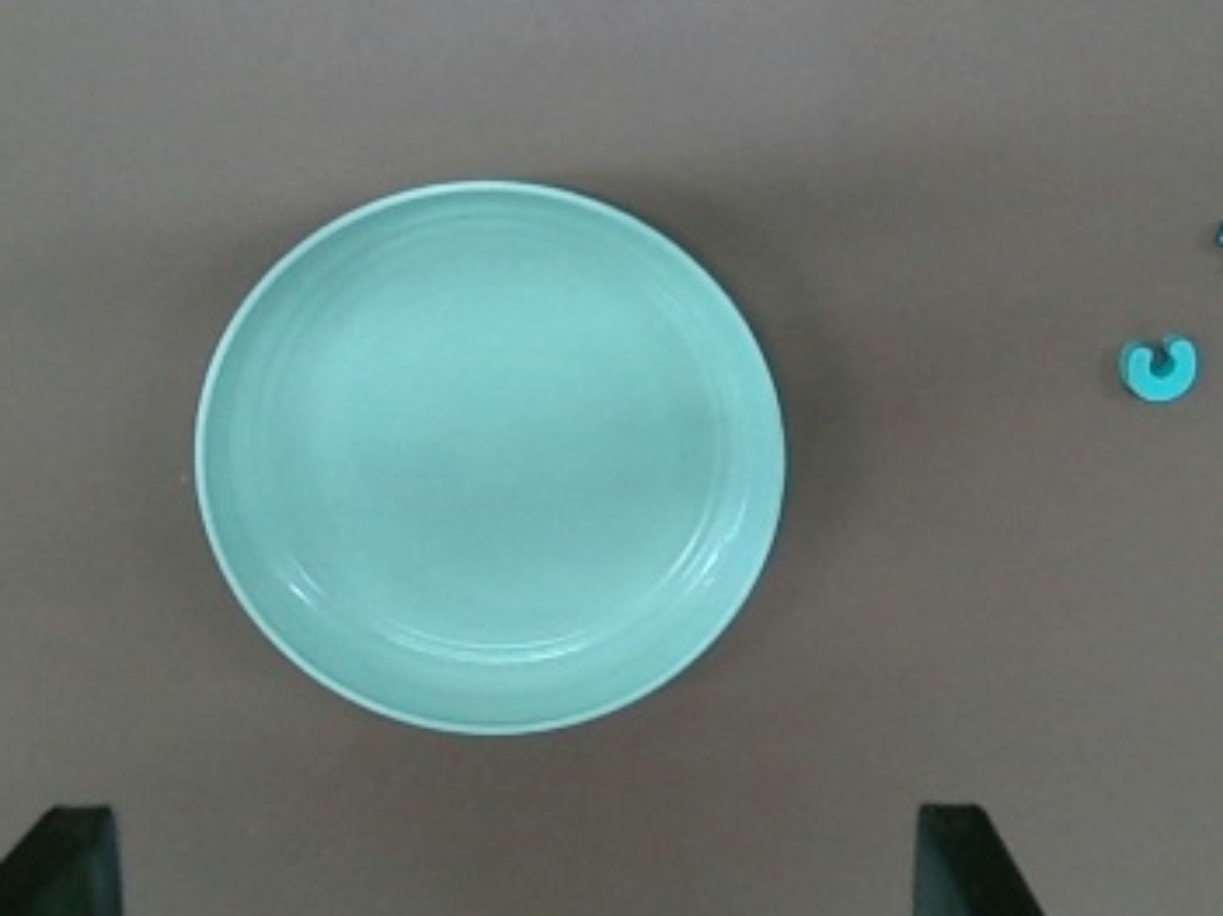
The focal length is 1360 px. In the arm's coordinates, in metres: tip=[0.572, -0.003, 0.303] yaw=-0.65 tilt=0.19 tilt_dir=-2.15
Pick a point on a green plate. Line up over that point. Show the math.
Green plate: pixel (493, 423)
Spot straight below the gripper: (560, 258)
Offset right in the image ≈ -0.026 m
Offset up in the image ≈ -0.059 m
Image right, in the arm's axes = (cos(yaw), sin(yaw)) = (cos(-0.65), sin(-0.65)) = (0.796, -0.605)
Image up, in the arm's axes = (-sin(yaw), cos(yaw)) = (0.605, 0.796)
Move = offset right × image right + offset up × image up = -0.026 × (0.796, -0.605) + (-0.059) × (0.605, 0.796) = (-0.056, -0.031) m
New position = tip + move = (0.572, -0.003) + (-0.056, -0.031) = (0.516, -0.034) m
Distance to move = √((-0.056)² + (-0.031)²) = 0.064 m
Lined up before the move (within 0.02 m)? 0.064 ≥ 0.02, so no
